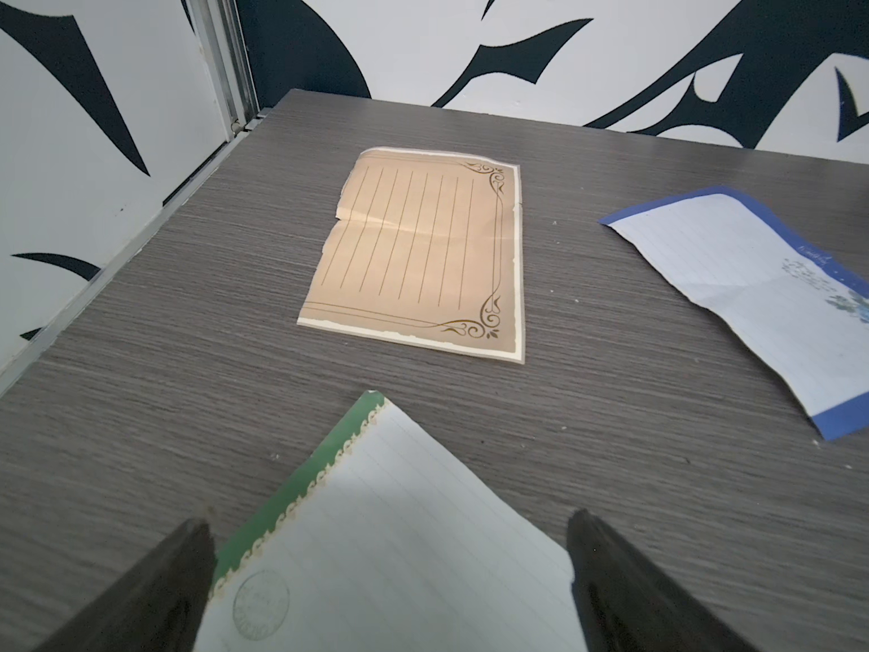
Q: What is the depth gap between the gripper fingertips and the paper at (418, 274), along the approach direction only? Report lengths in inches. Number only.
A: 6
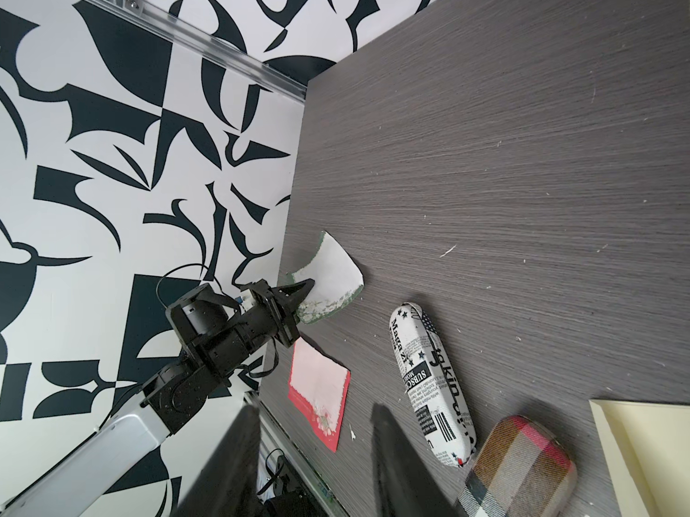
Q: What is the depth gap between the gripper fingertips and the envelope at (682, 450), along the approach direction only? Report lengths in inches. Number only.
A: 3
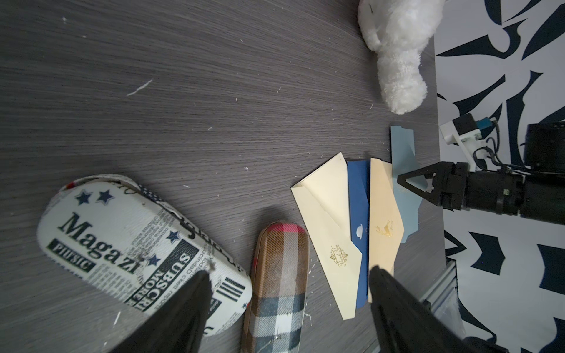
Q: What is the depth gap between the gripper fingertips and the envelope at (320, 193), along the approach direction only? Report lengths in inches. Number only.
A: 7
